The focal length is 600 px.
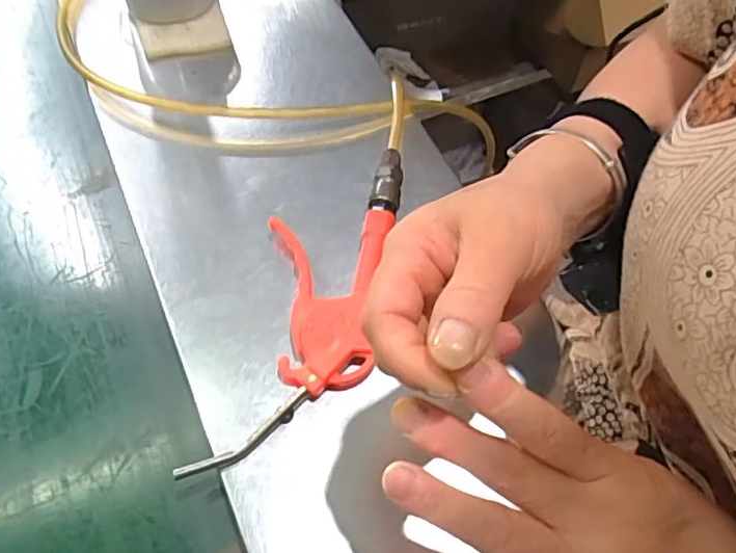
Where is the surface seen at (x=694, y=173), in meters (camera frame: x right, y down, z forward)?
(0.112, -0.035, 0.198)

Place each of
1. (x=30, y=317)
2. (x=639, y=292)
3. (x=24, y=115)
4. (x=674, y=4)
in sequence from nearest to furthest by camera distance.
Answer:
(x=639, y=292) < (x=674, y=4) < (x=30, y=317) < (x=24, y=115)

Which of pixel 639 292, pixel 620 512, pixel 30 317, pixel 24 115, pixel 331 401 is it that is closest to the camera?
pixel 620 512

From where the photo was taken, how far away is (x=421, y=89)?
918mm

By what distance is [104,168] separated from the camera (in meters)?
0.488

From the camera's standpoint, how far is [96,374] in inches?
15.98

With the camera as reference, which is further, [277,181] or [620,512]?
[277,181]

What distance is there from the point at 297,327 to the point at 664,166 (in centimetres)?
24.4

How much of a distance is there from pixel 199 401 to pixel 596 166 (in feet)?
0.878

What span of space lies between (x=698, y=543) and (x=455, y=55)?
0.859 m

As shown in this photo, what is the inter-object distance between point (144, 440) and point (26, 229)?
0.202 metres

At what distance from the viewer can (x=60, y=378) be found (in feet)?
1.330

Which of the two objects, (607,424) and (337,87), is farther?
(337,87)

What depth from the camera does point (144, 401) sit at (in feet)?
1.284

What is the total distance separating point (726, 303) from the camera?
0.186 metres

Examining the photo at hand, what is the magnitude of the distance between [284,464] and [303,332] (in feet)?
0.265

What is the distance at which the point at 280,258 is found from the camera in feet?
1.403

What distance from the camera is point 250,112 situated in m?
0.464

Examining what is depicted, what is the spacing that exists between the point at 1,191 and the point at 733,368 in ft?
1.665

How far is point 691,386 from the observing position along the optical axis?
200 mm

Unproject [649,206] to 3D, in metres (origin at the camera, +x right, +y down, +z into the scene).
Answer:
(0.103, -0.026, 0.213)

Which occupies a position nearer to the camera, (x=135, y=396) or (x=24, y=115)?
(x=135, y=396)

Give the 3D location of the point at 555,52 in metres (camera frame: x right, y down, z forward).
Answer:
(0.291, -0.346, 0.909)
